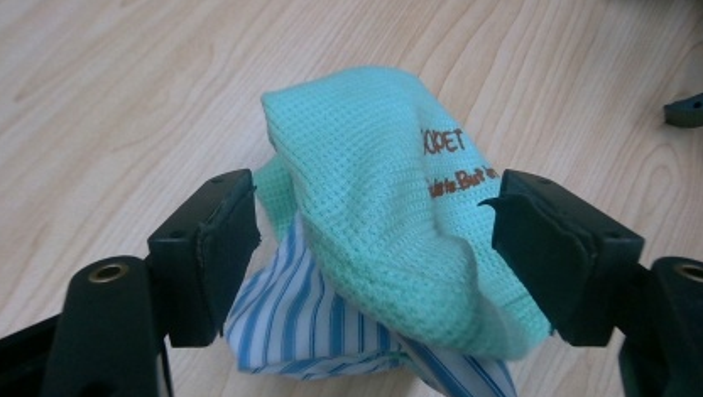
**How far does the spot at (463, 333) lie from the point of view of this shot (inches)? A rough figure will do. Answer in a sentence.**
Measured from the camera, the spot at (463, 333) is 3 in away.

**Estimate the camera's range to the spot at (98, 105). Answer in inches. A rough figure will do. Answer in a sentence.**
The spot at (98, 105) sits 7 in from the camera.

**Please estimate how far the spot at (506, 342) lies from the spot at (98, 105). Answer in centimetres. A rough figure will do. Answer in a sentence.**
The actual distance between the spot at (506, 342) and the spot at (98, 105) is close to 21 cm.

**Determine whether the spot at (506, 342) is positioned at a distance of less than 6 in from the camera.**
yes

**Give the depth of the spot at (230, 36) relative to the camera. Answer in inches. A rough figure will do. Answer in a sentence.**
Relative to the camera, the spot at (230, 36) sits at a depth of 8 in.

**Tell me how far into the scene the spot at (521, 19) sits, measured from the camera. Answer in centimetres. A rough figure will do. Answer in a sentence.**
The depth of the spot at (521, 19) is 21 cm.

